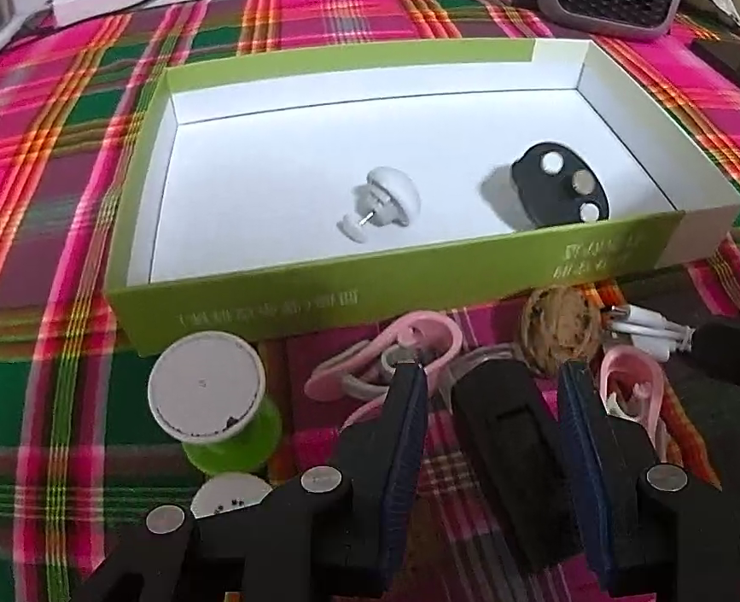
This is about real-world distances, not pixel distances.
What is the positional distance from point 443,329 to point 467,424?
0.110ft

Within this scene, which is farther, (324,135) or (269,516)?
(324,135)

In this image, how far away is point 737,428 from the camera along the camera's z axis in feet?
0.492

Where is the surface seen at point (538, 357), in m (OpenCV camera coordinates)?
(0.052, 0.018, 0.157)

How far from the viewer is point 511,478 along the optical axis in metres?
0.131

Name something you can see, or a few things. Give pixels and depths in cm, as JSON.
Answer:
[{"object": "black oval remote", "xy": [558, 193], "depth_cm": 19.5}, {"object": "walnut", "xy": [561, 328], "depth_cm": 15.5}, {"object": "black clip", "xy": [515, 458], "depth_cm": 13.4}, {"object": "green spool", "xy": [212, 404], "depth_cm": 13.3}, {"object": "green-rimmed white box", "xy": [285, 301], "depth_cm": 16.4}, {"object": "white knob", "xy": [385, 200], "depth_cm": 19.6}]

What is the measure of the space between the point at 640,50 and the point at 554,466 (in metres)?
0.361

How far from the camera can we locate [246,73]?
0.248 m

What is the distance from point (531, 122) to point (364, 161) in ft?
0.319

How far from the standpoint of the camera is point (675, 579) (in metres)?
0.054

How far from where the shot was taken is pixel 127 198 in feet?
0.584

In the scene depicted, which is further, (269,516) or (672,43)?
(672,43)

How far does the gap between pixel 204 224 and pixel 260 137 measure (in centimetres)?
6.4

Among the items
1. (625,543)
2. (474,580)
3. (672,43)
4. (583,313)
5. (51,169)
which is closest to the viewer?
(625,543)

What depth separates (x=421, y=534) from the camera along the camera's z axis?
14.0 centimetres

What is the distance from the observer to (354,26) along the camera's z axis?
349 mm

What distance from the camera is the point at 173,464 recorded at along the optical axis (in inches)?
6.10

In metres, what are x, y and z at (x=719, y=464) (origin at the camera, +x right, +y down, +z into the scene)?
(0.114, 0.060, 0.143)
